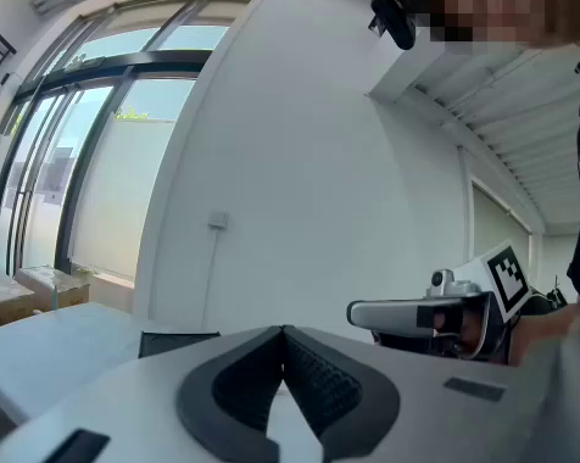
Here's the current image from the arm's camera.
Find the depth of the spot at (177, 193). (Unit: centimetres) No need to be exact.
84 cm
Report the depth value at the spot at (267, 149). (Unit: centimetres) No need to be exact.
97 cm
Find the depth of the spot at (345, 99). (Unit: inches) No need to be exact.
45 in
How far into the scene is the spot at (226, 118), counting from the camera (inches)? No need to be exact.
37 in
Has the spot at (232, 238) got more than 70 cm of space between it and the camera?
yep
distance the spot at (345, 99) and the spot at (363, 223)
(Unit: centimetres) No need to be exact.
90 cm
